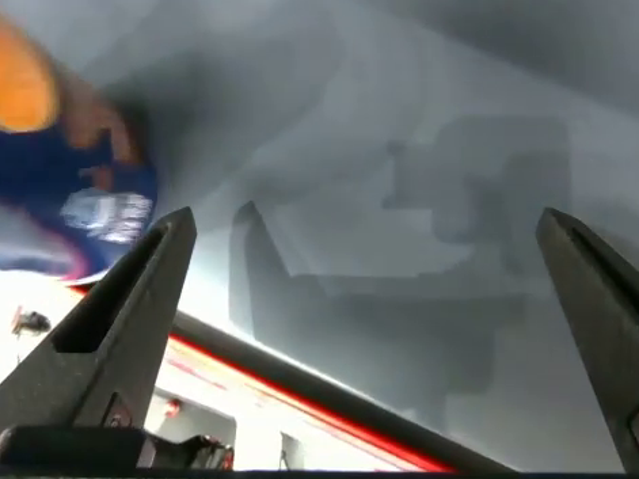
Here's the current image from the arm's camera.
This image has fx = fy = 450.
Operator: Estimate depth: the shelf at [440, 239]. Tell me briefly.
Robot: 160 mm or so.
Operator: Now find how far the shelf at [440, 239] is from the point at [50, 166]. Tell me briefly.
Robot: roughly 122 mm
Operator: Camera-to-point at [592, 130] range? Tell me briefly.
Robot: Maybe 167 mm.
Operator: the depth at the point at [419, 441]? Tell me briefly.
Robot: About 153 mm.
Operator: For this photo, is the point at [373, 92] or the point at [50, 166] closer to the camera? Tell me briefly.
Robot: It's the point at [50, 166].
